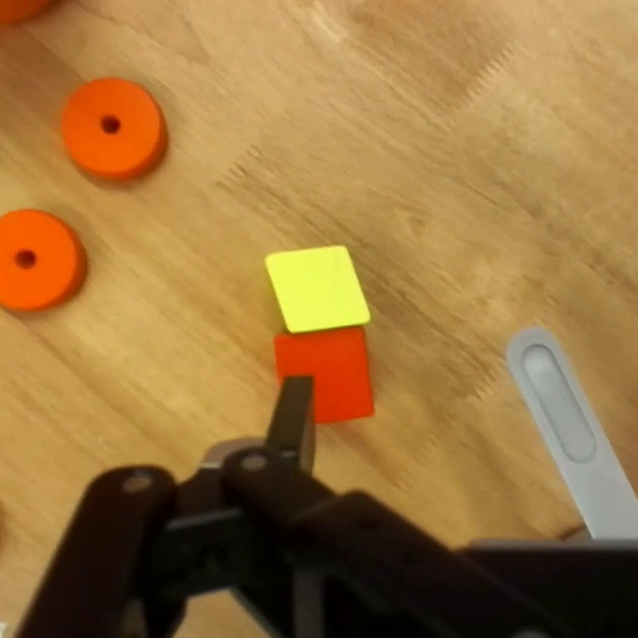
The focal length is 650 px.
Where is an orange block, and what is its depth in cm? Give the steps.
Position in the image: (324, 355)
Edge pixels: (318, 332), (329, 422)
Size in the image = √((329 - 318)² + (422 - 332)²) = 91 px
Physical size ≈ 3.2 cm
Depth = focal length × physical size / size in the image = 650 × 3.2 / 91 = 22.9 cm
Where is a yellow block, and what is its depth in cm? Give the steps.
Position in the image: (313, 276)
Edge pixels: (275, 294), (358, 283)
Size in the image = √((358 - 275)² + (294 - 283)²) = 84 px
Physical size ≈ 2.9 cm
Depth = focal length × physical size / size in the image = 650 × 2.9 / 84 = 22.4 cm
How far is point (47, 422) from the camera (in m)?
0.247
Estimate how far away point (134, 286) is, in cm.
25.0
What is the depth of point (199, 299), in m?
0.253
